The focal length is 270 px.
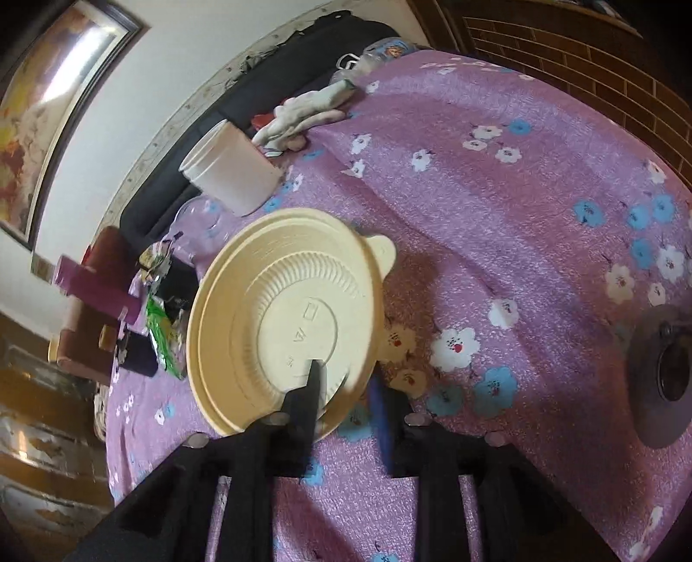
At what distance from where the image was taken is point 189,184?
44.24 inches

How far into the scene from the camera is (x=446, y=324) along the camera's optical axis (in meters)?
0.14

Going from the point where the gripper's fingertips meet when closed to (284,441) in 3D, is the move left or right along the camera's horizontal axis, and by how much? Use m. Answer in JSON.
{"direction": "left", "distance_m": 0.020}

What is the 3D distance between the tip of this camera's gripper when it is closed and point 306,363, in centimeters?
5.2

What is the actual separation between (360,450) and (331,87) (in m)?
0.42

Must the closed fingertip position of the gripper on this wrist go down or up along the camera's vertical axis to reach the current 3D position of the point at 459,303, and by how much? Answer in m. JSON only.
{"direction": "up", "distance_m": 0.033}

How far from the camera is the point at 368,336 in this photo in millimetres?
107

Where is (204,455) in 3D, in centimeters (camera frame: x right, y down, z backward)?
(-4.0, 4.6, -6.0)

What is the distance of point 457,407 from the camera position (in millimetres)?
119

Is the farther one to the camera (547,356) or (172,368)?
(172,368)

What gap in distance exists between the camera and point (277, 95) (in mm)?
920

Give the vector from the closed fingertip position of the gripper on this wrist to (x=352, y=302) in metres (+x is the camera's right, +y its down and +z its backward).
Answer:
(0.006, -0.034, -0.038)

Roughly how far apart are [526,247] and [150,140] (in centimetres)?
174.8

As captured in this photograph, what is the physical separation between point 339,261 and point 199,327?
0.11m

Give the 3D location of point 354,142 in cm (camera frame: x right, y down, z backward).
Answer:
(1.3, -16.0, -24.0)

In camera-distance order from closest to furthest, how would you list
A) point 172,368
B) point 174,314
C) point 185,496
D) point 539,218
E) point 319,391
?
point 185,496, point 319,391, point 539,218, point 172,368, point 174,314

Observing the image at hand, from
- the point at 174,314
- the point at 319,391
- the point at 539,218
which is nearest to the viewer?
the point at 319,391

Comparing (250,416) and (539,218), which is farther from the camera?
(250,416)

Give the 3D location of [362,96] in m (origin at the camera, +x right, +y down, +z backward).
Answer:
(0.030, -0.285, -0.295)

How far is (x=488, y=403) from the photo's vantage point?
11.1 cm

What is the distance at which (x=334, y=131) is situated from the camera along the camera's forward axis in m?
0.27

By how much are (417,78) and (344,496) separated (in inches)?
16.83

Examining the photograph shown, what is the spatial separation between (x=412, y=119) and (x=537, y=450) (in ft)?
0.93

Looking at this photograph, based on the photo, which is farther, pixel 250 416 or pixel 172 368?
pixel 172 368

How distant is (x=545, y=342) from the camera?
10.3cm

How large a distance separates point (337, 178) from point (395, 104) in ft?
0.42

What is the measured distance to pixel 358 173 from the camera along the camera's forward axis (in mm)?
221
